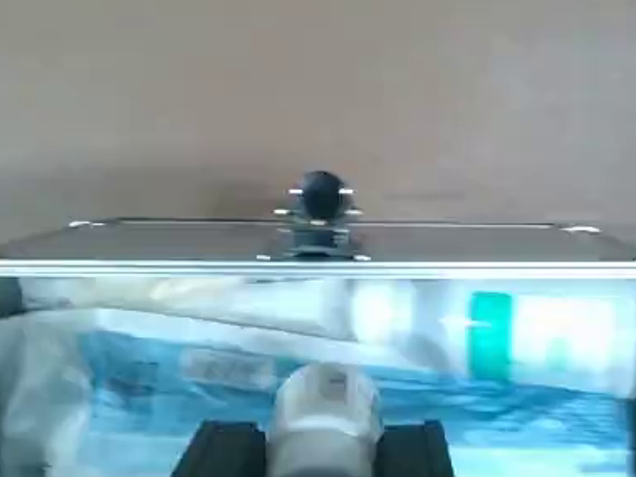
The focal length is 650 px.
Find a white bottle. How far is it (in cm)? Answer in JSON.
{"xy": [326, 429], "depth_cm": 13.0}
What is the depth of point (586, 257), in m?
0.21
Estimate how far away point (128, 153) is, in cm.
31.0
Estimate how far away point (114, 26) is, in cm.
30.1
